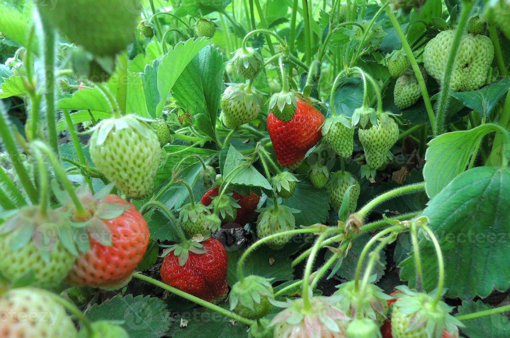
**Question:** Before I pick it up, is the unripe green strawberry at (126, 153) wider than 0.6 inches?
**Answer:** yep

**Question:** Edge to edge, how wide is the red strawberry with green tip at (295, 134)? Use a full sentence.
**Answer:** The red strawberry with green tip at (295, 134) is roughly 1.1 inches across.

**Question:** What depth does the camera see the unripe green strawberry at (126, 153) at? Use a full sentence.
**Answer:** In this image, the depth of the unripe green strawberry at (126, 153) is roughly 8.7 inches.

